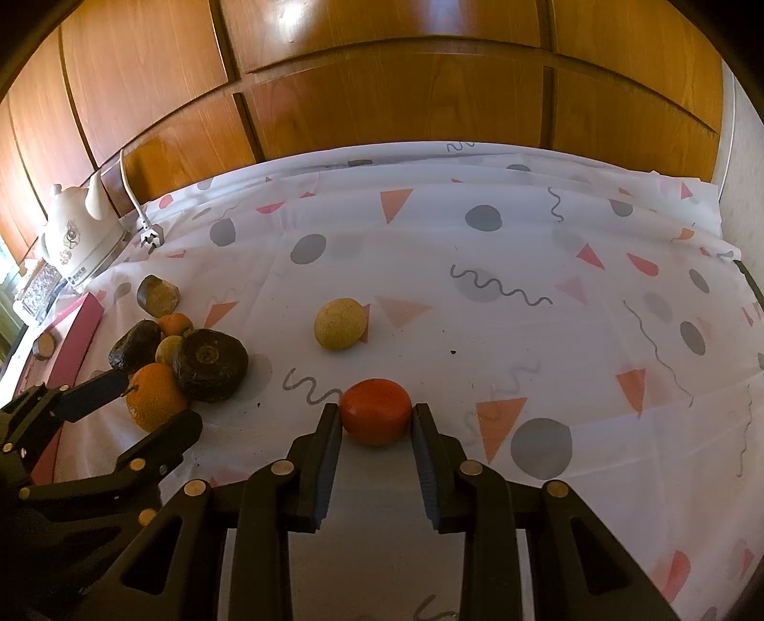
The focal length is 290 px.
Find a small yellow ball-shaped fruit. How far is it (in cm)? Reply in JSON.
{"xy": [340, 322], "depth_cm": 14.7}
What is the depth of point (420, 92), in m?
0.256
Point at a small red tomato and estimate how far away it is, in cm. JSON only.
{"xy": [375, 408], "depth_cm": 11.1}
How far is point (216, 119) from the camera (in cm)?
28.3
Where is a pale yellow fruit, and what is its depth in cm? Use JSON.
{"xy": [165, 350], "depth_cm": 14.5}
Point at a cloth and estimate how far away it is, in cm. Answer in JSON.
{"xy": [571, 315], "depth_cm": 14.8}
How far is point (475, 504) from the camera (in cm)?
6.4
